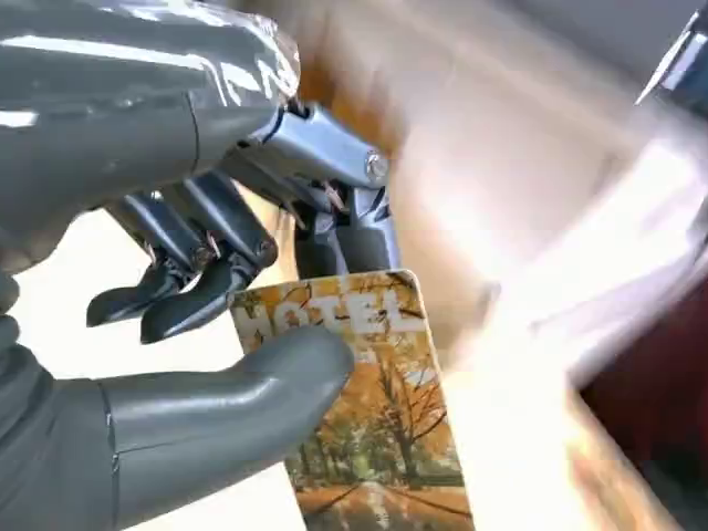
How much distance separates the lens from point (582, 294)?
1.301 feet

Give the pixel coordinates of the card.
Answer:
[370, 408]

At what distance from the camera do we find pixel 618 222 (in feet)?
1.150

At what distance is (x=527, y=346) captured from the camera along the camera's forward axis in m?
0.417

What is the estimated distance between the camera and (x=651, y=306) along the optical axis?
1.491ft

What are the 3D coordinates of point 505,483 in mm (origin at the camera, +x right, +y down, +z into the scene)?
(111, 161, 347)

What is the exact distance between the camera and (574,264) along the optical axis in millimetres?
364

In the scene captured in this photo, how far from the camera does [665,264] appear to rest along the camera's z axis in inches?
16.23

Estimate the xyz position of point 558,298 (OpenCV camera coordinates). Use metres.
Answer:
(0.166, 0.027, 0.386)

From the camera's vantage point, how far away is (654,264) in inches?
16.02

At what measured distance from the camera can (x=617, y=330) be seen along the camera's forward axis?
18.25 inches

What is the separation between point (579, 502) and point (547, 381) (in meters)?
0.126
